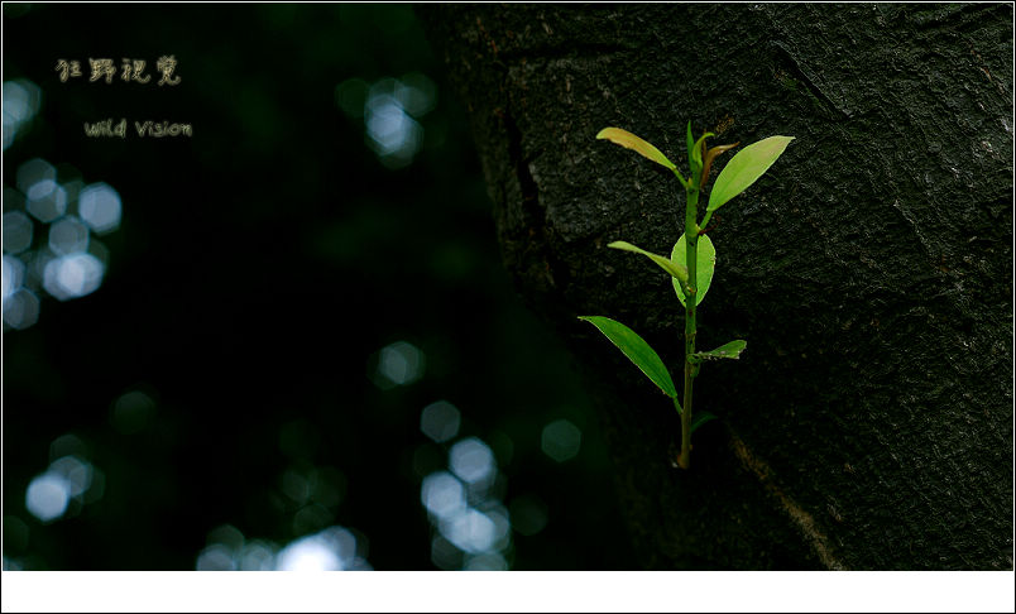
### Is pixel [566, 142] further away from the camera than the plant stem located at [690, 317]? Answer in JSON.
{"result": true}

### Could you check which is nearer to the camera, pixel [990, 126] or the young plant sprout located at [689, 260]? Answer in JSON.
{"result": "young plant sprout located at [689, 260]"}

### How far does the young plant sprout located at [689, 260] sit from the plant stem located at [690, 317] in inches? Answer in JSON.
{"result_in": 1}

